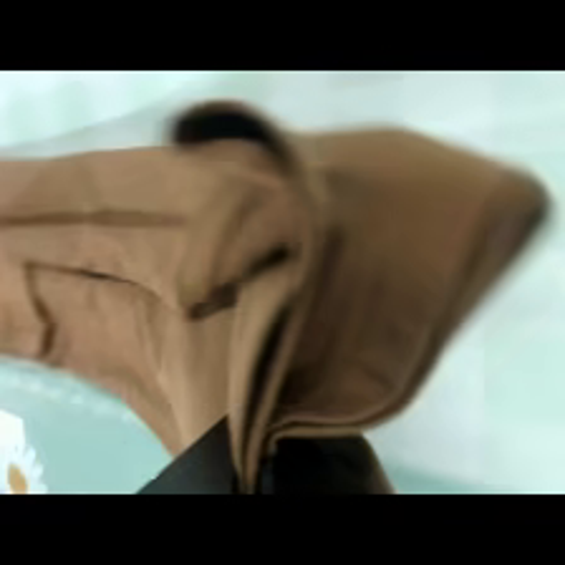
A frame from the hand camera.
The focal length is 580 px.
depth reading for the point at (407, 470) (meters):
0.329
the point at (513, 447)/the point at (41, 462) farther from lens:
point at (41, 462)
viewer distance to the point at (286, 122) (meters):
0.331
camera range to the point at (26, 457) (meters):
0.598
sensor-to-point at (520, 450) distance (meters):
0.290
point-to-point distance the point at (26, 457)–the point at (69, 460) (meters):
0.079
the point at (69, 460) z-depth (meters):
0.547
